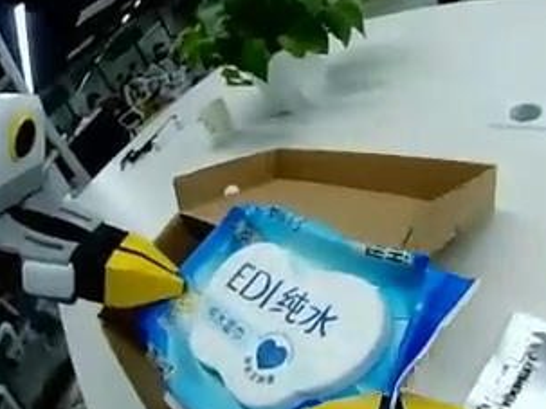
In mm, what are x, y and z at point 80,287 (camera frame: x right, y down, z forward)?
(-110, 42, 189)

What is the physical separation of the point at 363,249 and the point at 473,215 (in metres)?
0.14

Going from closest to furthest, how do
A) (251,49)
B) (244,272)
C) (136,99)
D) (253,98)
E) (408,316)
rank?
1. (408,316)
2. (244,272)
3. (251,49)
4. (253,98)
5. (136,99)

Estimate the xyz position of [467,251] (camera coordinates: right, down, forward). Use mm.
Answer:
(157, 39, 281)

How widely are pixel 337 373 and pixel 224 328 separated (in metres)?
0.07

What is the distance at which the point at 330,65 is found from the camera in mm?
872

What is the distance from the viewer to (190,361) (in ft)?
0.58

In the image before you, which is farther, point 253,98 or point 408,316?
point 253,98

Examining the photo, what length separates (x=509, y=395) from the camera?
17.8 cm

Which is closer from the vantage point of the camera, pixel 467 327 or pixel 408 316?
pixel 408 316

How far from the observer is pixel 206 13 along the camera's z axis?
1.901 feet

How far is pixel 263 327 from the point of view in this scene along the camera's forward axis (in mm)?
164

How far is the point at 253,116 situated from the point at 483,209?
67.3 centimetres

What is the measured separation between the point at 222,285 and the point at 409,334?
0.350 ft

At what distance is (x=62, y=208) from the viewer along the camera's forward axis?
9.14 inches

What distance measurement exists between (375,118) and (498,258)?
0.33 meters

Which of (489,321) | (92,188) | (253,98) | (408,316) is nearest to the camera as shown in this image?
(408,316)

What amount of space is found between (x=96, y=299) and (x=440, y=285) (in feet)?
0.58

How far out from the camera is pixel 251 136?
30.18 inches

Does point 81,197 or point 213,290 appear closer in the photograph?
point 213,290

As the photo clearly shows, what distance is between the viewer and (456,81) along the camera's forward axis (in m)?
0.51

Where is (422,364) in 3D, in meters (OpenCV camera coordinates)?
(0.099, 0.113, 0.234)

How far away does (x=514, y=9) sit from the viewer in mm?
639
